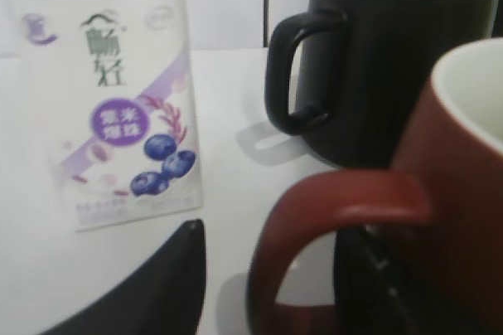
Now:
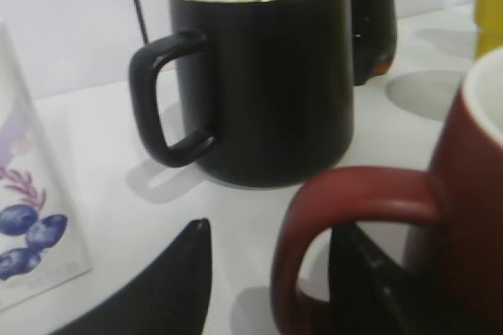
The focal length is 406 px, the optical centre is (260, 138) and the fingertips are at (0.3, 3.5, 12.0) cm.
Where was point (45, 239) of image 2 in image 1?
[176, 169]
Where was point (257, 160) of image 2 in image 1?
[362, 145]
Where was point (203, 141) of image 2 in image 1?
[319, 115]
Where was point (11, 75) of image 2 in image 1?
[184, 23]
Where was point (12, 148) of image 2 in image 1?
[173, 85]
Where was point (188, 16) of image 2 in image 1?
out of view
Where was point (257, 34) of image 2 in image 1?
[394, 22]
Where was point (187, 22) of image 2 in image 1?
[331, 1]
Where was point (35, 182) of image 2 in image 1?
[181, 118]
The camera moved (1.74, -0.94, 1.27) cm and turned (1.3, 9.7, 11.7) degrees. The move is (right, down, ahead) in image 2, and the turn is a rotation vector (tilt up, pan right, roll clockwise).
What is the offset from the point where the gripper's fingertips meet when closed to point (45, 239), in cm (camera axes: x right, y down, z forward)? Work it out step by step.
Same point in image 1: (176, 169)
Lens distortion: small
Corrected for the turn = (176, 169) rotated by (-1.3, -9.7, -11.7) degrees = (111, 205)
Disparity in x = 111 - 45 = 66 px
Pixels from centre = 111 - 260 = -149 px
Depth = (focal length * move right - pixels from centre * move ahead) / disparity = (406 * 1.74 - (-149) * 1.27) / 66 = (706.44 - (-189.23)) / 66 = 895.67 / 66 = 13.6 cm
Right of the camera = (x - centre x) * depth / focal length = (45 - 260) * 13.6 / 406 = -7.2 cm
Down from the camera = (y - centre y) * depth / focal length = (239 - 138) * 13.6 / 406 = 3.4 cm
From the fingertips = (right, down, depth) - fingertips = (-7.2, 3.4, 13.6) - (0.3, 3.5, 12.0) = (-7.5, -0.1, 1.6) cm
Would closing now pinch that exact spot? no
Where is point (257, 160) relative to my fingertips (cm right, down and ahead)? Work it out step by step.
Same point in image 1: (362, 145)
Lens distortion: small
Corrected for the turn = (362, 145) rotated by (-1.3, -9.7, -11.7) degrees = (292, 140)
Disparity in x = 292 - 257 = 35 px
Pixels from centre = 292 - 260 = 32 px
Depth = (focal length * move right - pixels from centre * move ahead) / disparity = (406 * 1.74 - 32 * 1.27) / 35 = (706.44 - 40.64) / 35 = 665.8 / 35 = 19.0 cm
Right of the camera = (x - centre x) * depth / focal length = (257 - 260) * 19.0 / 406 = -0.1 cm
Down from the camera = (y - centre y) * depth / focal length = (160 - 138) * 19.0 / 406 = 1.0 cm
From the fingertips = (right, down, depth) - fingertips = (-0.1, 1.0, 19.0) - (0.3, 3.5, 12.0) = (-0.4, -2.5, 7.0) cm
Would closing now pinch that exact spot? no
